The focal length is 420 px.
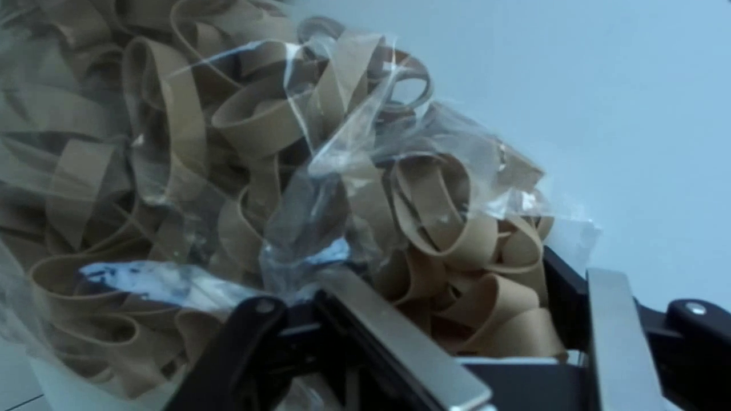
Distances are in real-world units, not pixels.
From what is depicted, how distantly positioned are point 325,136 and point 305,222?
28 mm

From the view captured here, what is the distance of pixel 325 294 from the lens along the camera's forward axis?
0.117 metres

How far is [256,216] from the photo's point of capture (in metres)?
0.136

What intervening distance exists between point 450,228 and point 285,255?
5.1 cm

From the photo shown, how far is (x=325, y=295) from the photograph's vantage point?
11.6 centimetres

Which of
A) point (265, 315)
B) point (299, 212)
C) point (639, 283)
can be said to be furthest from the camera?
point (639, 283)

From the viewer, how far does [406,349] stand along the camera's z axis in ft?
0.284

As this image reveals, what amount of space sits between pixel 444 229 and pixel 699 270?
0.100 meters

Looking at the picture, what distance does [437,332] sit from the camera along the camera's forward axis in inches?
4.98

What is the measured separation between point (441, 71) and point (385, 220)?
0.278 ft

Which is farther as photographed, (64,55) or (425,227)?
(64,55)

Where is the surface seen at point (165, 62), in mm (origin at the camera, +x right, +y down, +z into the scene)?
(-65, -47, 134)

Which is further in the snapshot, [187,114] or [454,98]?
[454,98]

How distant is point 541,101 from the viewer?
0.163 metres

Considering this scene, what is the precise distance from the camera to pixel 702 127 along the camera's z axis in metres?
0.146

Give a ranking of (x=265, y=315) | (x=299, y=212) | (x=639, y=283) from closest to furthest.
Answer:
1. (x=265, y=315)
2. (x=299, y=212)
3. (x=639, y=283)

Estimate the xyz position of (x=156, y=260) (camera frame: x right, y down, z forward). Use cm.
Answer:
(-7.1, 1.8, 14.1)

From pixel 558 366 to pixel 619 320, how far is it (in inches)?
0.87

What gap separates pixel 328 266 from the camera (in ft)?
0.415

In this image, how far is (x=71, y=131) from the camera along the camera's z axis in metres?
0.141

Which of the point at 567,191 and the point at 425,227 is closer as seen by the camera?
the point at 425,227

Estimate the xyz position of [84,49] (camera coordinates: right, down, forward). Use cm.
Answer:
(-9.8, -5.5, 14.5)

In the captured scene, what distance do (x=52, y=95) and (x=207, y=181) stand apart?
0.210ft
